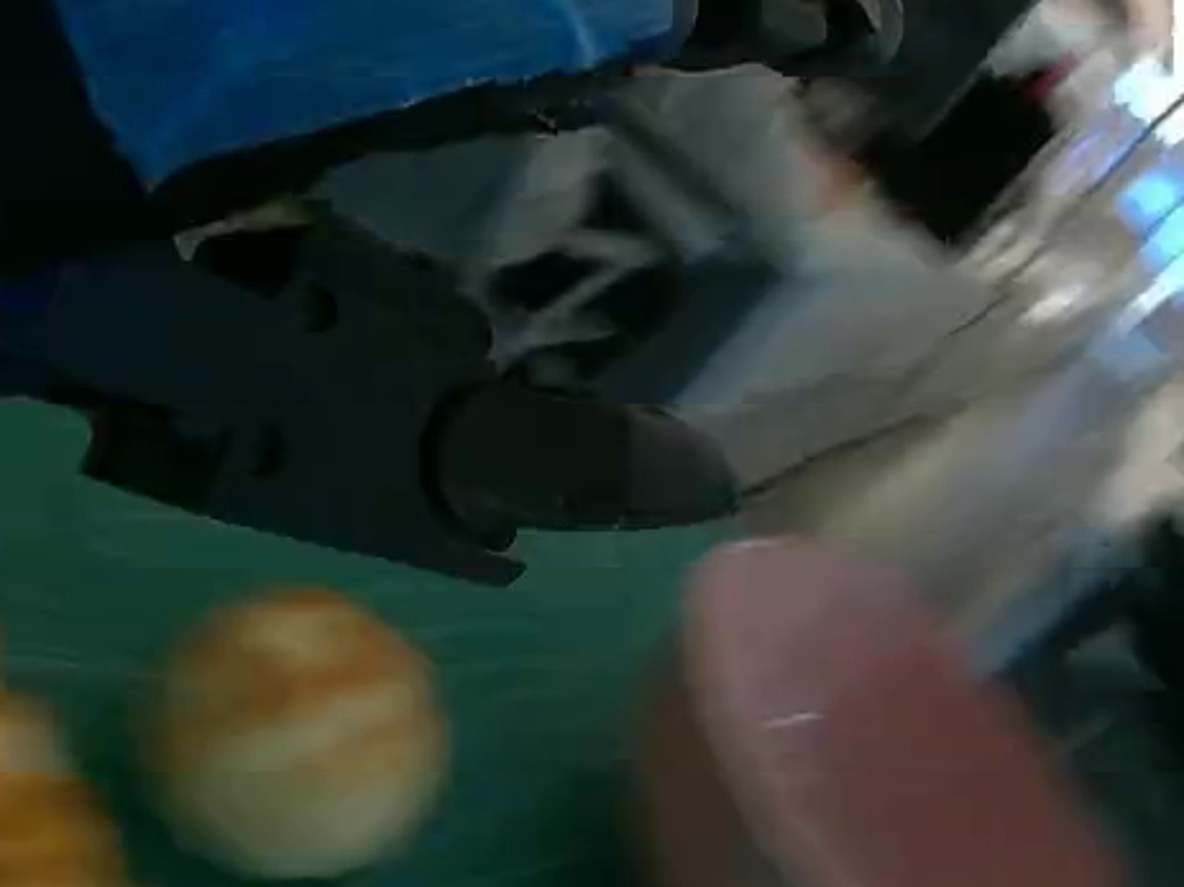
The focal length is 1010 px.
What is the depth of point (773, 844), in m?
0.247
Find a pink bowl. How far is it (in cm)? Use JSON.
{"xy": [840, 783], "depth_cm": 41.1}
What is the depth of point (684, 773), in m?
0.274
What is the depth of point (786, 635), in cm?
41.5
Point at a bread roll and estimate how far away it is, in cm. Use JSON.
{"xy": [300, 745], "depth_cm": 26.0}
